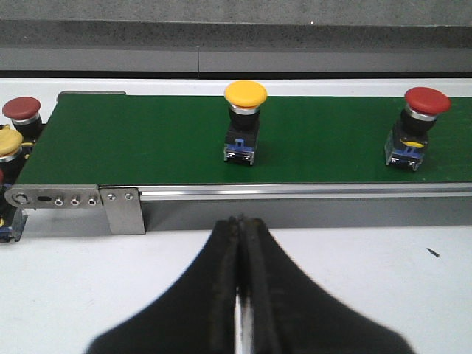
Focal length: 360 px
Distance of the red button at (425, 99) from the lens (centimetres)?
32.8 centimetres.
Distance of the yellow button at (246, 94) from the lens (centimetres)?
31.8 centimetres.
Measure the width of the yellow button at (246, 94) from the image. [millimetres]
37 millimetres.
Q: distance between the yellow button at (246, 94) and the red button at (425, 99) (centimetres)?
16.1 centimetres.
